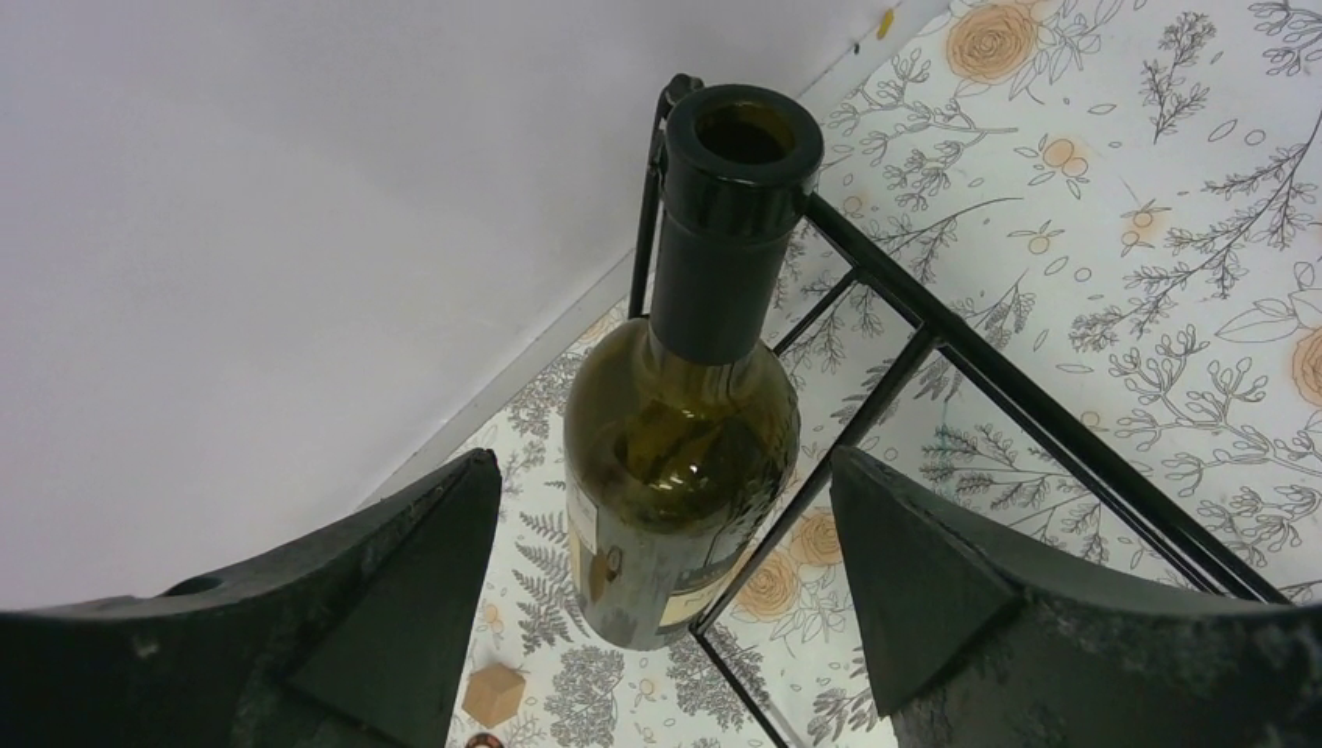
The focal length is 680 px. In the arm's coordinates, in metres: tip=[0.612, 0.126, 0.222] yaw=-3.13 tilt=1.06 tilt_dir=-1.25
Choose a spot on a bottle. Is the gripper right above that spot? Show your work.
Bottle: at (682, 409)
Where the gripper would land: (742, 461)
Offset right in the picture ≈ -0.012 m
Offset up in the picture ≈ 0.014 m
Picture right, in the arm's axes = (cos(yaw), sin(yaw)) = (cos(-3.13), sin(-3.13)) = (-1.000, -0.012)
Picture up, in the arm's axes = (-sin(yaw), cos(yaw)) = (0.012, -1.000)
Move = offset right × picture right + offset up × picture up = -0.012 × (-1.000, -0.012) + 0.014 × (0.012, -1.000) = (0.012, -0.014) m
New position = tip + move = (0.612, 0.126) + (0.012, -0.014) = (0.624, 0.112) m
Distance to move = √(0.012² + (-0.014)²) = 0.018 m
Lined up (within 0.02 m)? 0.018 < 0.02, so yes
